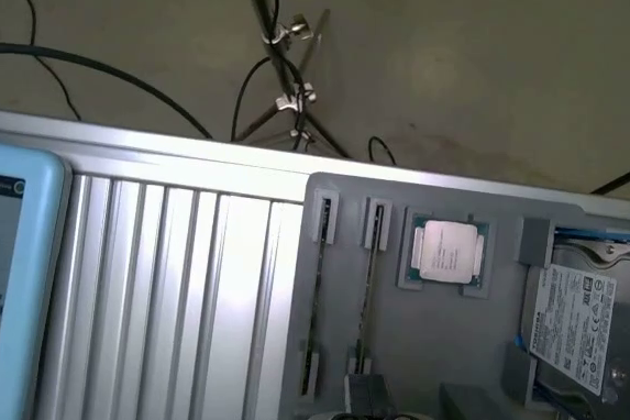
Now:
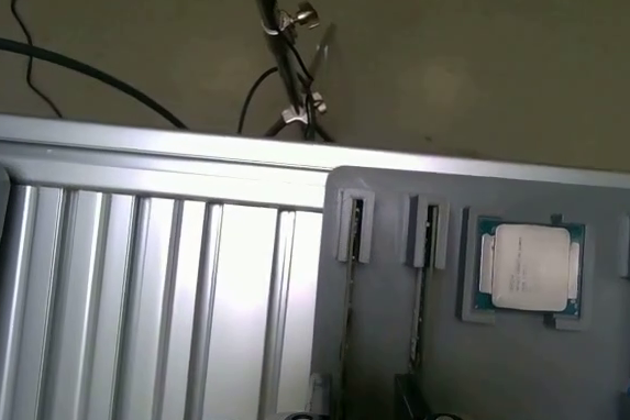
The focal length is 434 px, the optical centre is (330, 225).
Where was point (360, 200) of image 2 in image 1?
[328, 199]
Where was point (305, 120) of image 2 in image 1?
[296, 108]
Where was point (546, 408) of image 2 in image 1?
[455, 351]
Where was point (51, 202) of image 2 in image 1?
[100, 190]
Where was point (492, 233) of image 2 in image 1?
[422, 226]
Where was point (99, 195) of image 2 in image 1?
[137, 185]
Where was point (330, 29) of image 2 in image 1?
[324, 14]
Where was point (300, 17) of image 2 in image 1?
[294, 28]
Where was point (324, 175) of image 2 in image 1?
[306, 177]
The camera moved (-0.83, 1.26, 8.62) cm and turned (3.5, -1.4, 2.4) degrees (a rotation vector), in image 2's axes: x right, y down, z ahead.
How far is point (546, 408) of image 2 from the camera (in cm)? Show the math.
Same point in image 1: (455, 351)
Lens distortion: small
Without the rotation = (455, 351) rotated by (-3.5, 1.4, -2.4) degrees = (475, 376)
Shift in x = 475 - 546 = -71 px
Pixels from centre = 475 - 330 = 145 px
Depth = (focal length * move right - pixels from centre * move ahead) / shift = (434 * (-0.83) - 145 * 8.62) / (-71) = (-360.22 - 1249.9) / (-71) = -1610.12 / (-71) = 22.7 cm
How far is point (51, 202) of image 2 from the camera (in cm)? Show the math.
Same point in image 1: (100, 190)
Lens distortion: small
Without the rotation = (100, 190) rotated by (-3.5, 1.4, -2.4) degrees = (113, 226)
Shift in x = 113 - 51 = 62 px
Pixels from centre = 113 - 330 = -217 px
Depth = (focal length * move right - pixels from centre * move ahead) / shift = (434 * (-0.83) - (-217) * 8.62) / 62 = (-360.22 - (-1870.54)) / 62 = 1510.32 / 62 = 24.4 cm
